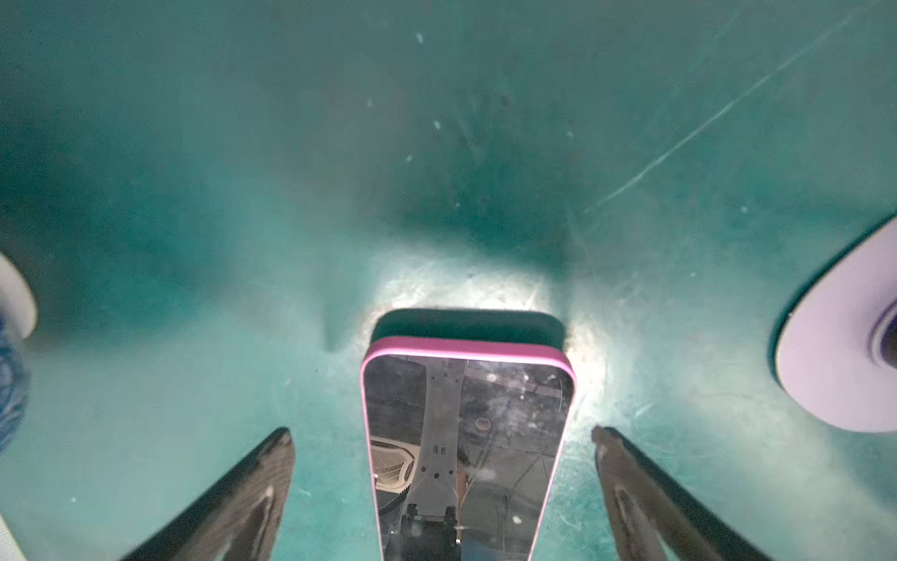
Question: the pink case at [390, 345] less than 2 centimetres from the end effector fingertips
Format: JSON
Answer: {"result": false}

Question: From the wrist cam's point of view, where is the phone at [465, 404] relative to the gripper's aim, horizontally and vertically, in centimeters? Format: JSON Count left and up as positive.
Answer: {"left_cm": -0.7, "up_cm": 0.1}

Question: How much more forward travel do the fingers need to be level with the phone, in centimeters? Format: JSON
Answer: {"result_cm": 1.5}

